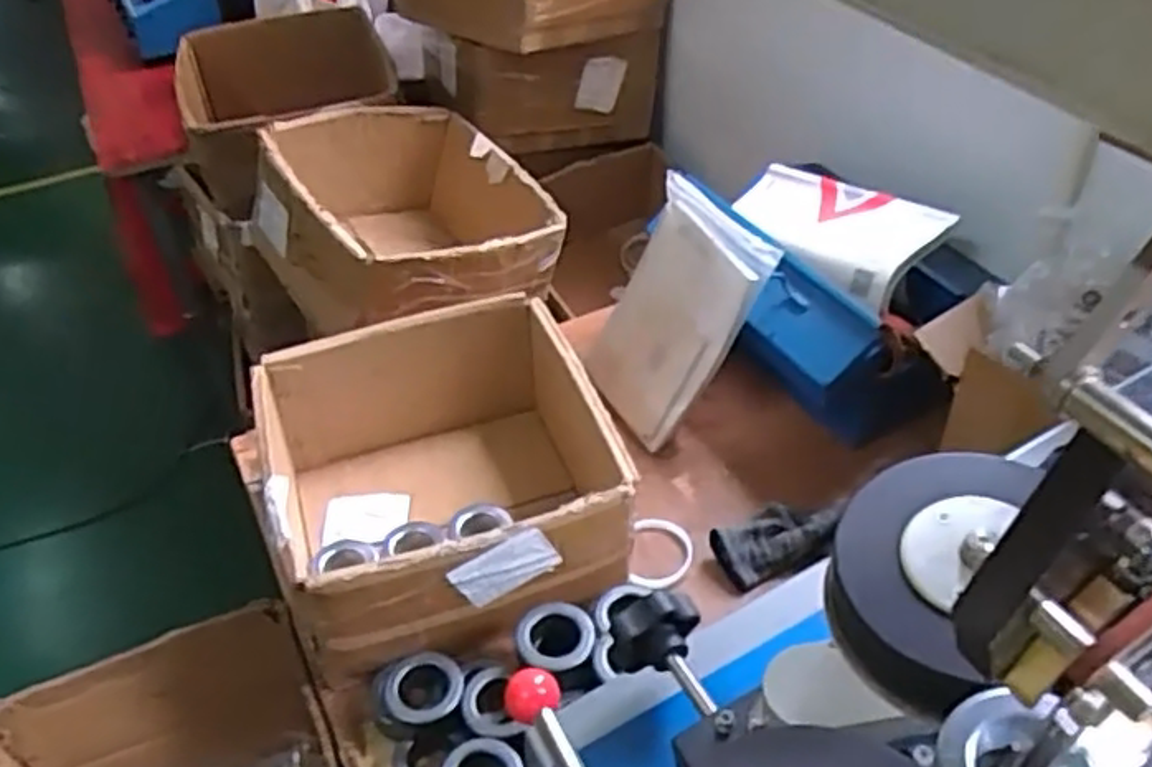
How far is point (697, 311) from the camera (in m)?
1.105
